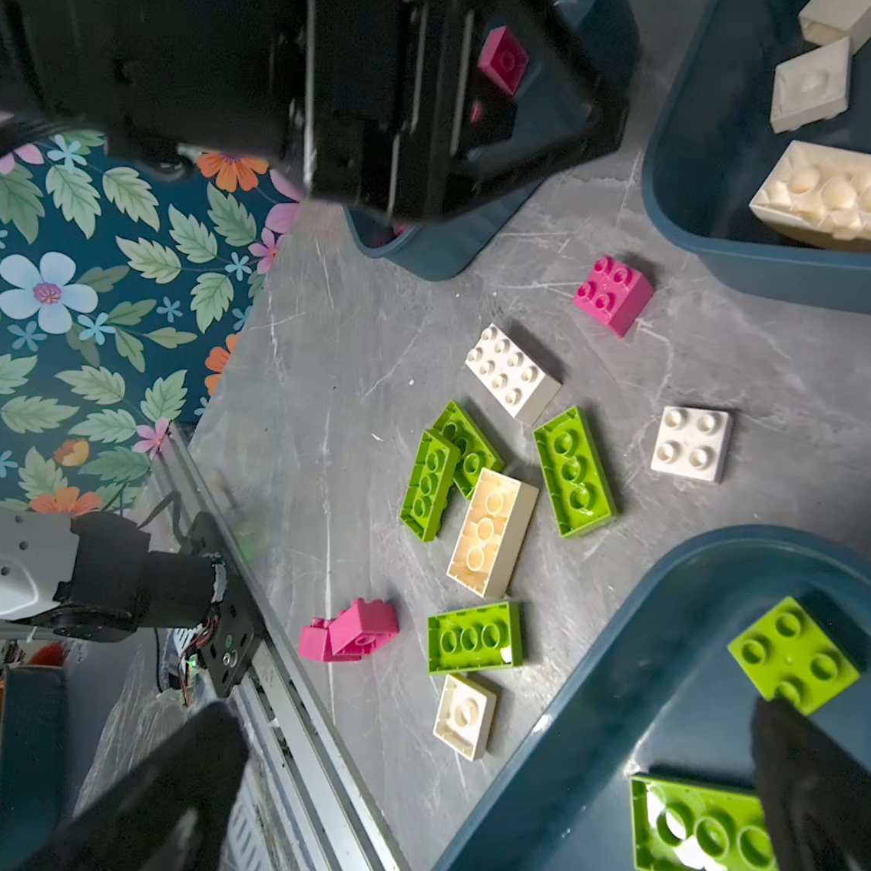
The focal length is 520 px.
range to the magenta square located at (613, 298) from gripper tips - 237 millimeters
the square green brick located at (787, 653) horizontal side vs hand - right
the square green brick located at (787, 653) axial distance ahead of gripper - 73 millimeters
